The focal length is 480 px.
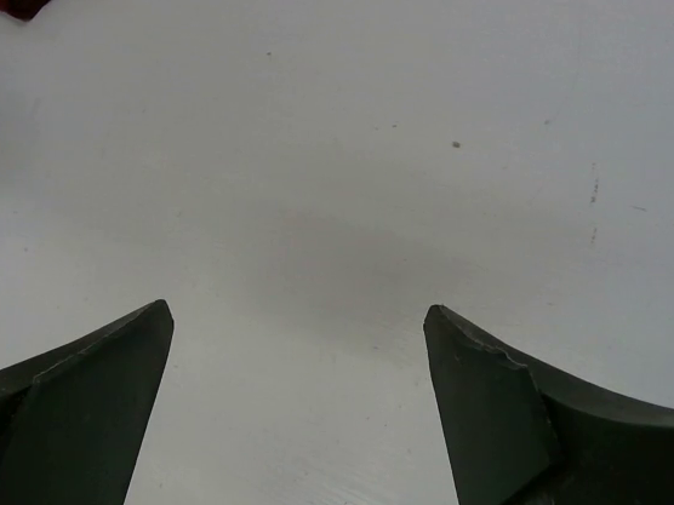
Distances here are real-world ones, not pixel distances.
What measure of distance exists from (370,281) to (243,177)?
0.15m

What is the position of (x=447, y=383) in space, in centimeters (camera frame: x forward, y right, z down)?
(13.1, 3.0, 3.6)

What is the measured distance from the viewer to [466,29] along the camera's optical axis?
0.43 meters

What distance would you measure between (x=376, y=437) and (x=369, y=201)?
18.7 centimetres

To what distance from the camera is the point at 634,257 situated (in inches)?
13.75

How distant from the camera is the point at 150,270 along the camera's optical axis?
42.4 centimetres

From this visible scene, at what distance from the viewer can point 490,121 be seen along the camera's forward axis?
1.317 feet

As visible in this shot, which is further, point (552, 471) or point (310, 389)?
point (310, 389)

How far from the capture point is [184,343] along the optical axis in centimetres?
39.8

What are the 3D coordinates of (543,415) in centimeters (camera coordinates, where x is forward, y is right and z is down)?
(7.8, 3.4, 2.7)

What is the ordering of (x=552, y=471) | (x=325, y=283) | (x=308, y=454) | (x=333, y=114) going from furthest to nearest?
(x=333, y=114)
(x=325, y=283)
(x=308, y=454)
(x=552, y=471)

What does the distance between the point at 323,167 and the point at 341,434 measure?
0.22 meters

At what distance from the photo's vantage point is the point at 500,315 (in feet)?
1.17

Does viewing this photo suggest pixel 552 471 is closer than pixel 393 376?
Yes

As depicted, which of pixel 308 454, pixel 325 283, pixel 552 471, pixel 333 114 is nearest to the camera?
pixel 552 471

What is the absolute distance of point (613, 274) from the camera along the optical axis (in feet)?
1.14

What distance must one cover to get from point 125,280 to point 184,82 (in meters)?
0.21

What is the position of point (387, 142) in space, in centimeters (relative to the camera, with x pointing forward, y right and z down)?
(41.4, 4.3, -9.5)

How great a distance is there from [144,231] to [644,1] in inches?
18.67

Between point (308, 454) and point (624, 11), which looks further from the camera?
point (624, 11)

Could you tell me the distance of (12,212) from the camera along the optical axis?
0.48 m

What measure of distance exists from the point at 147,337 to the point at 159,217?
0.34 m

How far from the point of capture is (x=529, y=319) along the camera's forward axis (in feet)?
1.15
